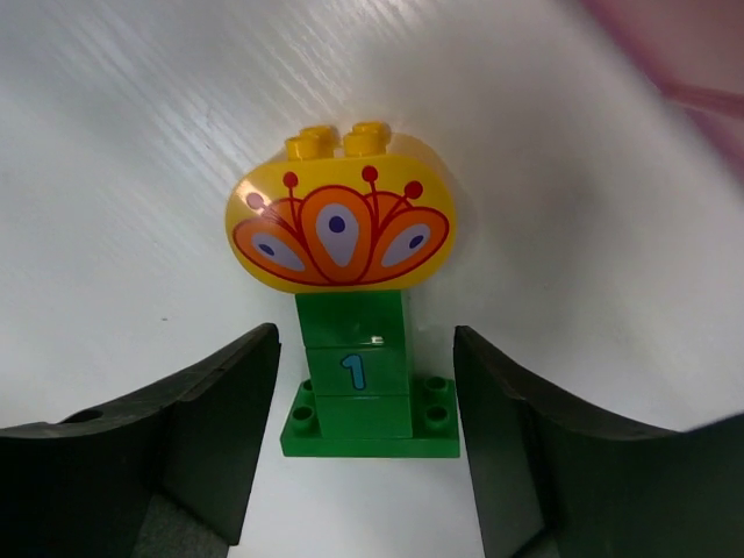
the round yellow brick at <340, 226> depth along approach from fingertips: 0.5cm
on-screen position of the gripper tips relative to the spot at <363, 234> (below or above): below
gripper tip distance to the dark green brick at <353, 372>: 1.4cm
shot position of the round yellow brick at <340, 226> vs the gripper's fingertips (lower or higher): higher
